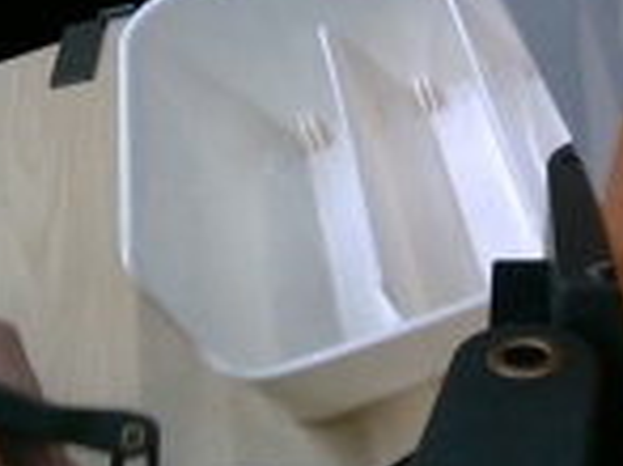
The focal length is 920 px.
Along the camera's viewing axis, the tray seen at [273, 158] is 39 cm out.
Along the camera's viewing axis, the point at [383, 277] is 30 cm out.
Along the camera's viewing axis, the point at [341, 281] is 36 cm out.
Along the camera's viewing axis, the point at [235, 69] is 37 cm out.
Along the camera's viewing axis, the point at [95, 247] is 42 cm out.
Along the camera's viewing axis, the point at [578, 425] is 6 cm out.
